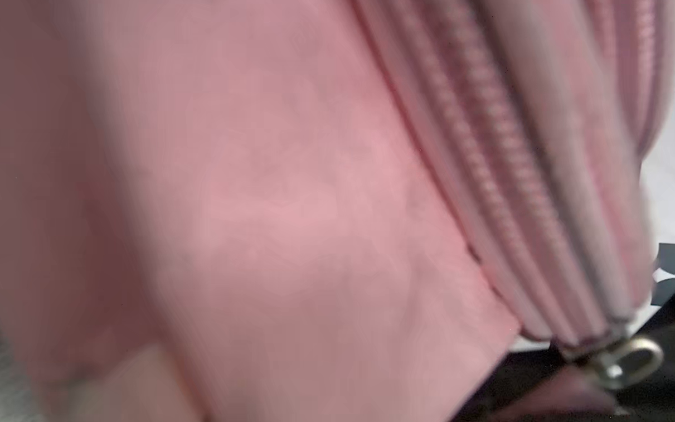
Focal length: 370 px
distance camera the point at (289,11)
Answer:
5 cm
Depth estimate for the point at (663,237), please.
Answer:
52 cm
What depth does the camera see the point at (199,20) at?
Answer:
5 cm
camera to the point at (260,23) distance pls
Answer:
5 cm
